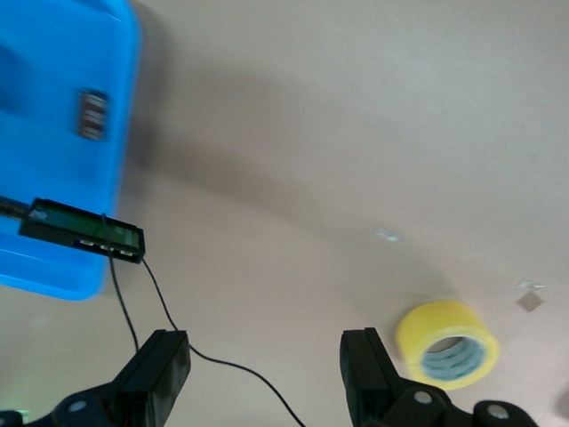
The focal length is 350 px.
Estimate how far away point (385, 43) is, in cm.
32.5
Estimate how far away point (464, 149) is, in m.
0.368
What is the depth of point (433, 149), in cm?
36.7
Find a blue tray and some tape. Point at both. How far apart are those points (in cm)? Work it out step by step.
Blue tray: at (66, 49), depth ≈ 32.0 cm
Tape: at (451, 368), depth ≈ 44.2 cm
Offset in the image plane ≈ 54.8 cm
Depth offset = 44.2 - 32.0 = 12.2 cm
Total distance = √(offset in the image plane² + depth offset²) = √(54.8² + 12.2²) = 56.1 cm
